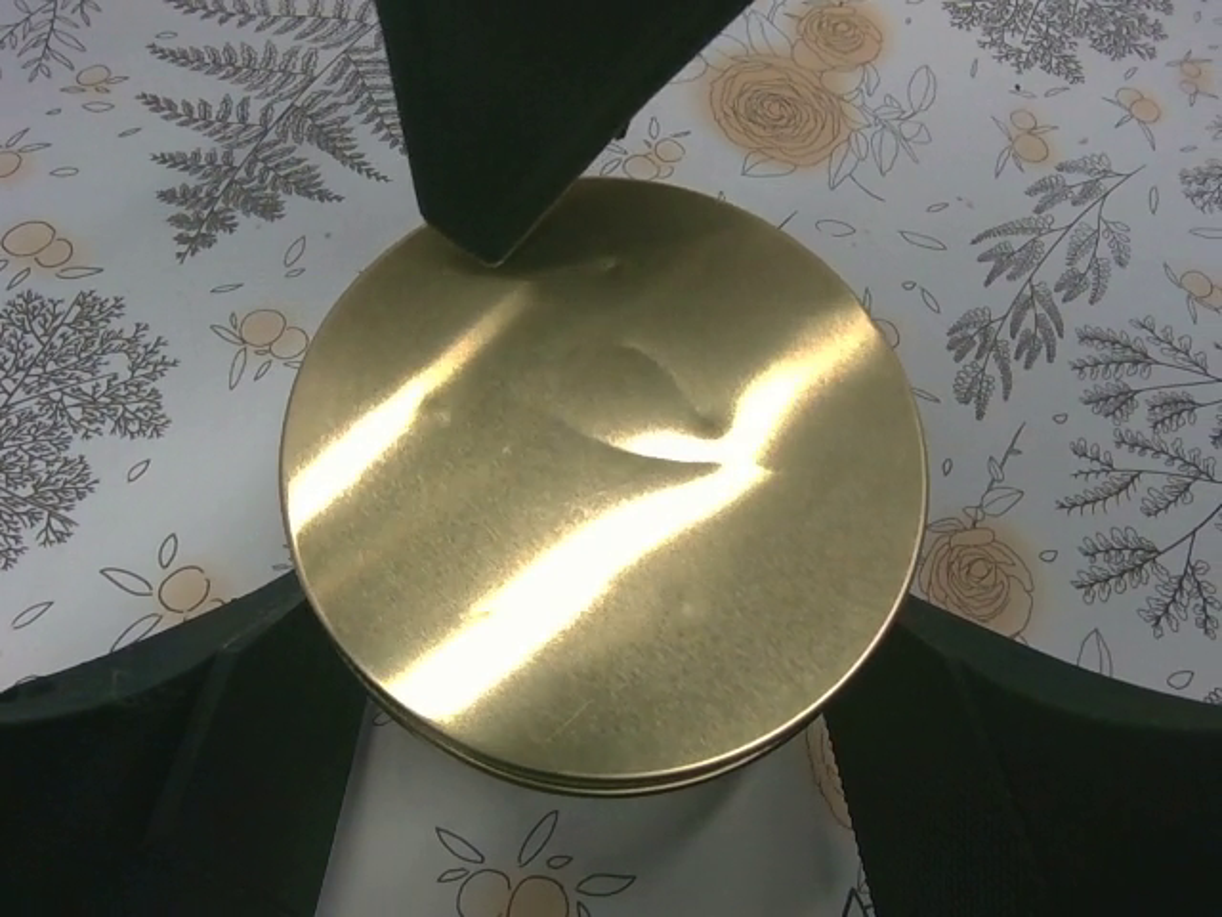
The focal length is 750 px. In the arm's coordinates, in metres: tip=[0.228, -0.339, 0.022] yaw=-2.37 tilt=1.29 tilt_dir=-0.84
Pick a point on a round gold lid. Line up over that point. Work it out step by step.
Round gold lid: pixel (604, 476)
Going straight down, the gripper lands at: (589, 556)
Error right in the picture ≈ -0.006 m
Error up in the picture ≈ -0.007 m (measured in the arm's xy plane; from this camera angle, the point appears above the landing spot)
Picture right, in the arm's axes = (cos(yaw), sin(yaw)) = (cos(-2.37), sin(-2.37)) = (-0.717, -0.697)
Picture up, in the arm's axes = (-sin(yaw), cos(yaw)) = (0.697, -0.717)
Move = error right * picture right + error up * picture up = -0.006 * (-0.717, -0.697) + (-0.007) * (0.697, -0.717) = (-0.001, 0.009) m
Goal = tip + move = (0.228, -0.339) + (-0.001, 0.009) = (0.227, -0.330) m
Length of the move = sqrt((-0.001)^2 + 0.009^2) = 0.009 m
Lined up before moving (within 0.02 m)? 0.009 < 0.02, so yes
